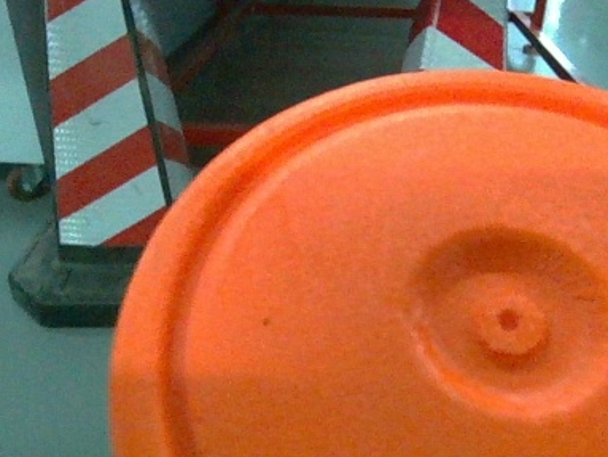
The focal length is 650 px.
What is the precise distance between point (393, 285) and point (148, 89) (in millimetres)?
943

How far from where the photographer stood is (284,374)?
0.249 feet

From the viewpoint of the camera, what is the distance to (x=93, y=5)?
0.92 m

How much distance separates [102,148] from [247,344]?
96.8cm

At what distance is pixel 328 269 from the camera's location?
0.08 meters

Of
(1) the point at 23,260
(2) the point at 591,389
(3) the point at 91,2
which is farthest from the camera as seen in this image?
(1) the point at 23,260

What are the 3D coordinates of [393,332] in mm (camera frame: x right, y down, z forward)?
(11, 12, 75)

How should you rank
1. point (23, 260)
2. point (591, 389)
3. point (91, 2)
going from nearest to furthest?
point (591, 389)
point (91, 2)
point (23, 260)

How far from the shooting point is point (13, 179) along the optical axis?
1.44m

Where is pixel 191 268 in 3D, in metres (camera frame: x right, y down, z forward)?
(-0.014, 0.005, 0.082)

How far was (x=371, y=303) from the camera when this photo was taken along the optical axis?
3.04 inches

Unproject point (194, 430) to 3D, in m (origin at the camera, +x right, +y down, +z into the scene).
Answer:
(-0.013, 0.024, 0.075)

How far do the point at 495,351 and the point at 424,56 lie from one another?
37.29 inches

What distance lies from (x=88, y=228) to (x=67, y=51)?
0.883 feet

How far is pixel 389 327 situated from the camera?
0.08m

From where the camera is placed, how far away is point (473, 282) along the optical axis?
7.6 cm

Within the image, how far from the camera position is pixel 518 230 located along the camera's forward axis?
0.08 meters

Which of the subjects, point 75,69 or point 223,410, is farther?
point 75,69

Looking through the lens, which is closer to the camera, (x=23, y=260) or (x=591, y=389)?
(x=591, y=389)

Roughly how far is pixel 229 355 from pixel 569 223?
0.145 feet

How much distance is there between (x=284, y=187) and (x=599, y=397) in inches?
1.80

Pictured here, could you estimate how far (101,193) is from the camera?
101.7 centimetres

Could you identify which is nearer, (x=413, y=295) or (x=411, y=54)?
(x=413, y=295)
